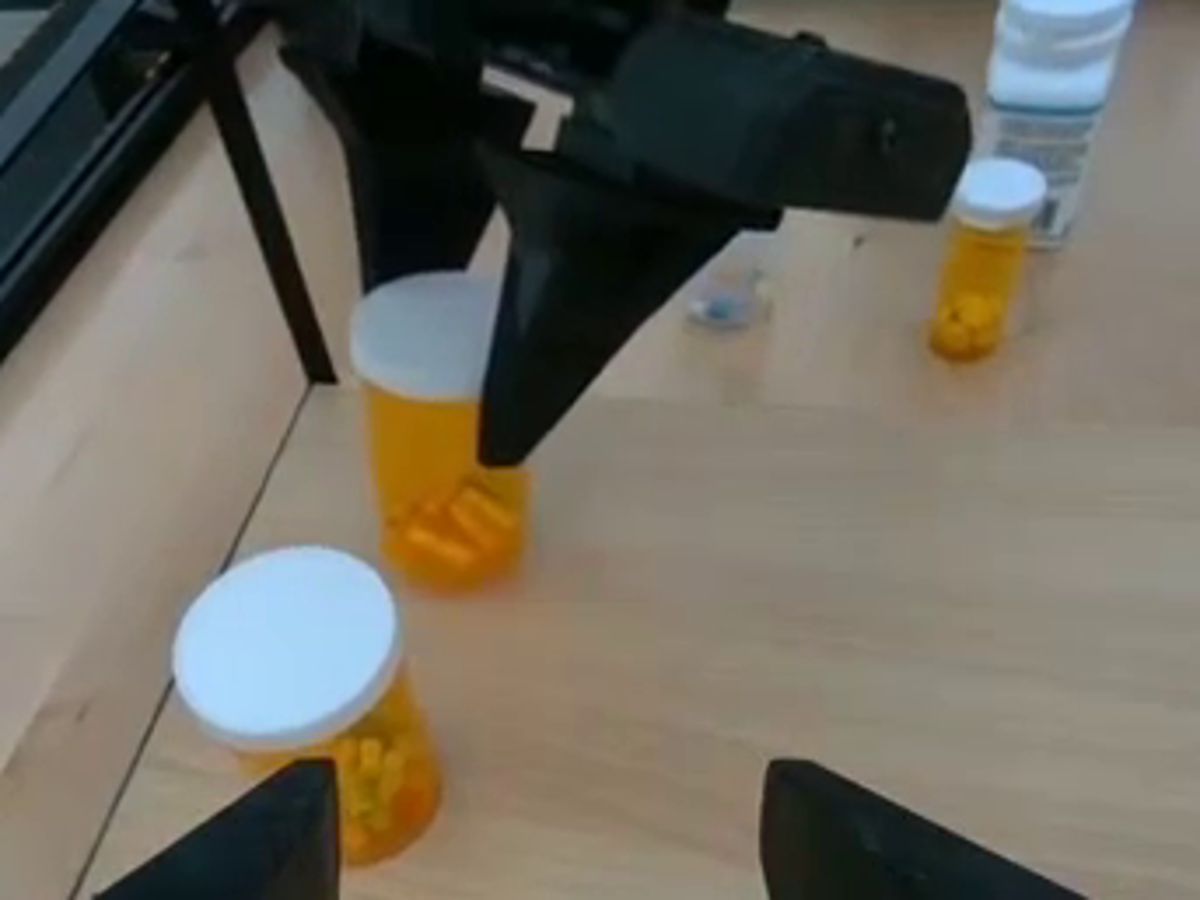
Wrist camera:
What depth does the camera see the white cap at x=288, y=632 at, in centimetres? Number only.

22.3

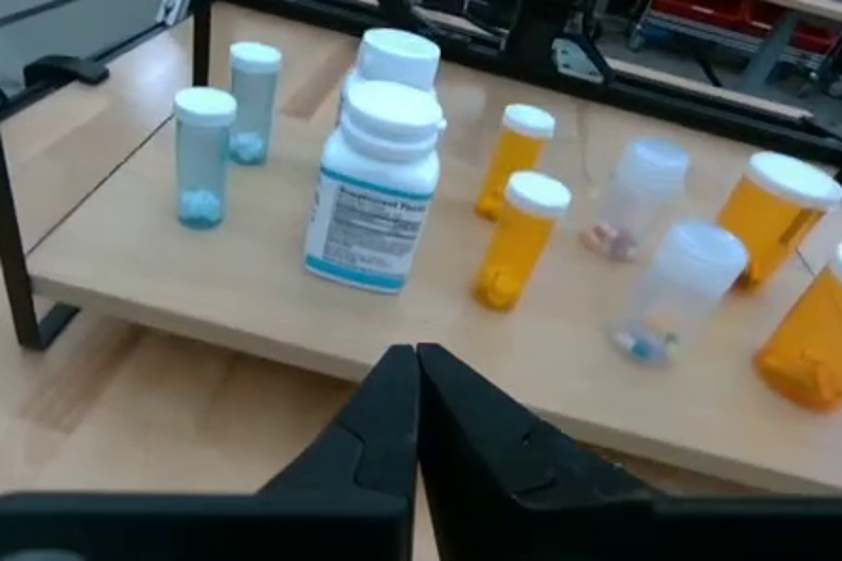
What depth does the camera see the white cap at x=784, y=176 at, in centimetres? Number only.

30.5

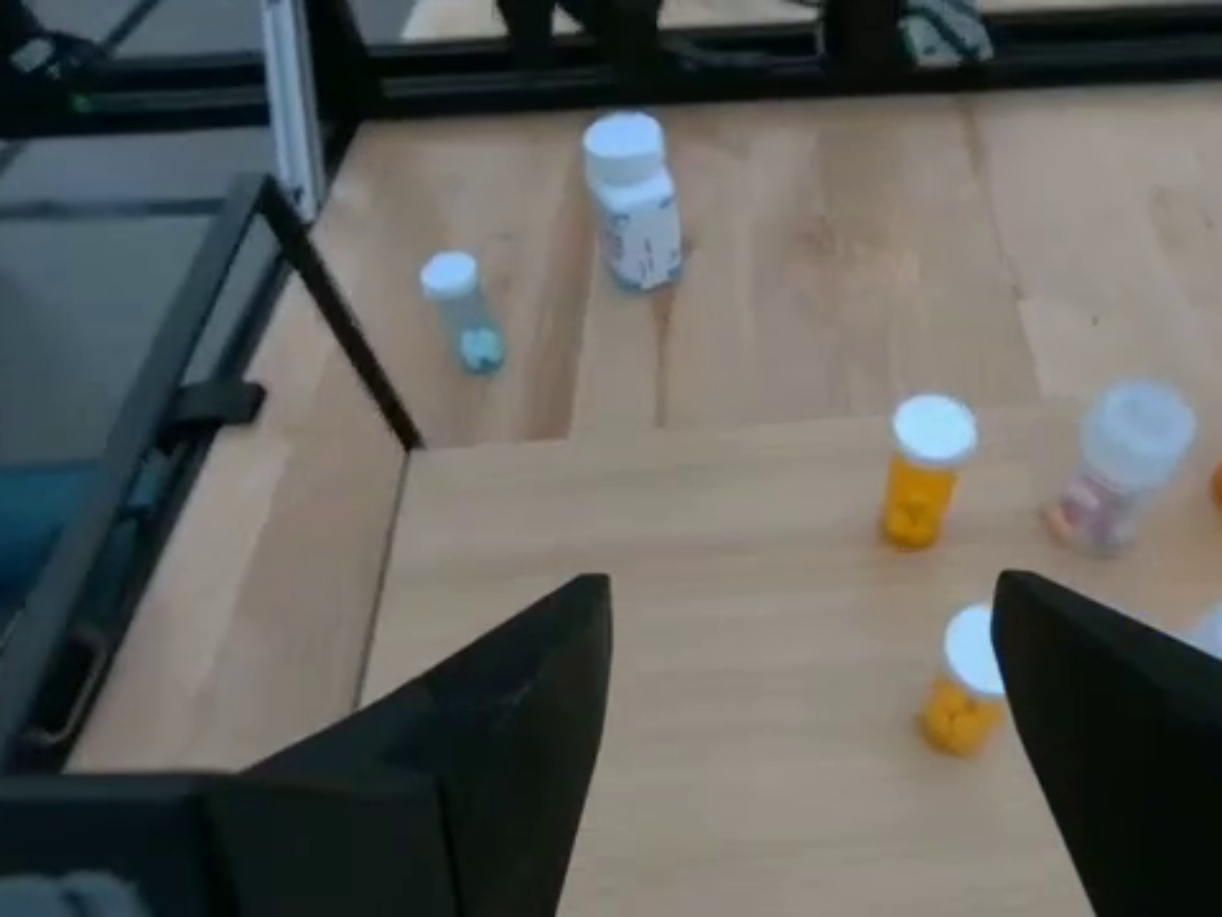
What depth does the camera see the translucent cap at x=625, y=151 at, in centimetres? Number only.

40.6

